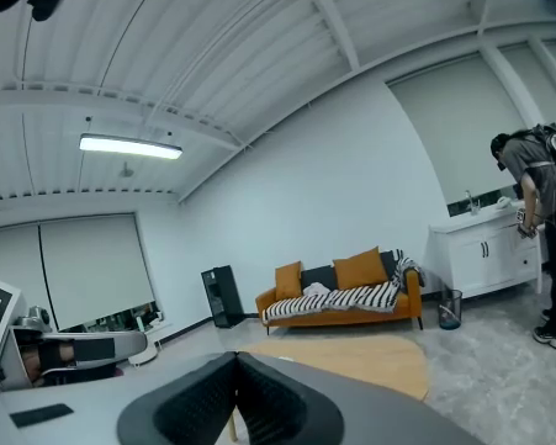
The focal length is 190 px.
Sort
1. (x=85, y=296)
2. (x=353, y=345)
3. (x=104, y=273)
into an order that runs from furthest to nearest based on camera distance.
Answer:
1. (x=104, y=273)
2. (x=85, y=296)
3. (x=353, y=345)

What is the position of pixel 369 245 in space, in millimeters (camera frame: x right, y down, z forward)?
(1052, 236, 2103)

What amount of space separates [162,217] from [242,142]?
2.102m

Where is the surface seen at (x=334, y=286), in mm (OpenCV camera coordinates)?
(680, 720, 2093)

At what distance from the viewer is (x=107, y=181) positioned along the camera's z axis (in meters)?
2.277

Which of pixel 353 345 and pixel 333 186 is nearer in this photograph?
pixel 353 345

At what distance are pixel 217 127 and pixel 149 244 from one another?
2310mm

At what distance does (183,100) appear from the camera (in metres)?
1.779

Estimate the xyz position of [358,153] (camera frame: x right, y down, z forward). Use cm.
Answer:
(93.4, -81.3, 217.1)

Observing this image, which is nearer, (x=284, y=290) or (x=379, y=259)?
(x=379, y=259)

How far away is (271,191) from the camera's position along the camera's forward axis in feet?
8.937

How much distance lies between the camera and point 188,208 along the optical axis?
11.960 ft

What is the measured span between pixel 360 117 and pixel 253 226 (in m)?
2.027

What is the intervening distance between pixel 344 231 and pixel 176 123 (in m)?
2.282

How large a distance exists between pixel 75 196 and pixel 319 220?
3.758 meters

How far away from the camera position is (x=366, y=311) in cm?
146.3

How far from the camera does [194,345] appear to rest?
2.141m

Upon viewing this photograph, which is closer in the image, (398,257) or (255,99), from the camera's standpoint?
(398,257)

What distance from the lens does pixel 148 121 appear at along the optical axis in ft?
5.169

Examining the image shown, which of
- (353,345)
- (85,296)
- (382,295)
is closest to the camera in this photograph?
(353,345)

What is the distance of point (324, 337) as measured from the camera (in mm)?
1680

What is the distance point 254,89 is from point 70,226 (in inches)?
133.09

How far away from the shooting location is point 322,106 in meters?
2.358
